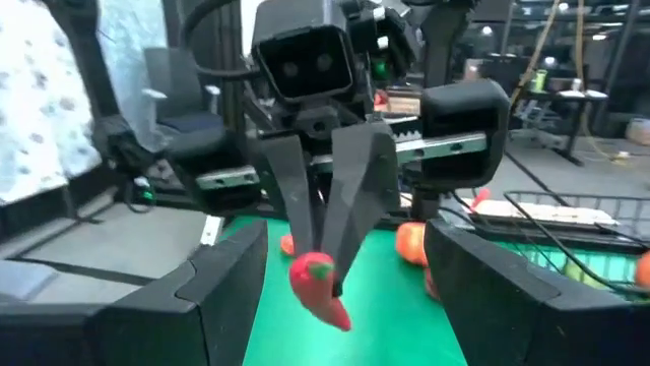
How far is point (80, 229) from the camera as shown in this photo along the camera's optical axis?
7.152 feet

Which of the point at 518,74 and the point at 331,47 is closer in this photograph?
the point at 331,47

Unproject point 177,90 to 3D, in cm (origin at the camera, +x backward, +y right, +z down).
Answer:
(-299.8, -132.8, -81.5)

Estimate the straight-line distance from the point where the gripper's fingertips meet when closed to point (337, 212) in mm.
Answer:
38

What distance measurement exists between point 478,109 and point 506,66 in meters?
4.365

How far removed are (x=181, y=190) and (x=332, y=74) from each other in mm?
626

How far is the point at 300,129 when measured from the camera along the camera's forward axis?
190mm

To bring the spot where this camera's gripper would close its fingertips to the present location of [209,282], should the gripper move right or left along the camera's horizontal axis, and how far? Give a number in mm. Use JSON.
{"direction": "left", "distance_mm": 33}

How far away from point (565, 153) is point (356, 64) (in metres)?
4.677

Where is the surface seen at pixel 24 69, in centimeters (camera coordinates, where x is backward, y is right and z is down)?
(-188.6, -171.8, -63.8)

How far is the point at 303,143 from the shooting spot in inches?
7.45

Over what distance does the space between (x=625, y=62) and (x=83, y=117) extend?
18.714 ft

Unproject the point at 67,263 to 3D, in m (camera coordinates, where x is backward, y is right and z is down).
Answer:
(-1.819, -1.421, 0.463)

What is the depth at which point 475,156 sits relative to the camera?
191 millimetres

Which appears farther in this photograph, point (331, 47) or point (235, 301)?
point (331, 47)

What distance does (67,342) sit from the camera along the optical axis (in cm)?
3.6

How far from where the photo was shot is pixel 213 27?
526 millimetres

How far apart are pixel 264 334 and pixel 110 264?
6.057ft

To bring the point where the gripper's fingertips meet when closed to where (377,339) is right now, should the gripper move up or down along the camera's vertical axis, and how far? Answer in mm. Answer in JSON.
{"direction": "down", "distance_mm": 163}

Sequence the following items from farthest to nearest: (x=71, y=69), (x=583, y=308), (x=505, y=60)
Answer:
(x=505, y=60) > (x=71, y=69) > (x=583, y=308)

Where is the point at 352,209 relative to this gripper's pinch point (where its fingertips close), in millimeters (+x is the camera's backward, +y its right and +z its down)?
(-40, 3, -5)

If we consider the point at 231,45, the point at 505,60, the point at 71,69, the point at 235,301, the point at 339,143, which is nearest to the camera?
the point at 235,301

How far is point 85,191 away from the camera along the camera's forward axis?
2.432 m

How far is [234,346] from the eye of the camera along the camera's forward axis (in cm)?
7.7

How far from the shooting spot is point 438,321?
40.5 centimetres

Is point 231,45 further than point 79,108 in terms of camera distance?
No

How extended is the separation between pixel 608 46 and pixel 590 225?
15.245ft
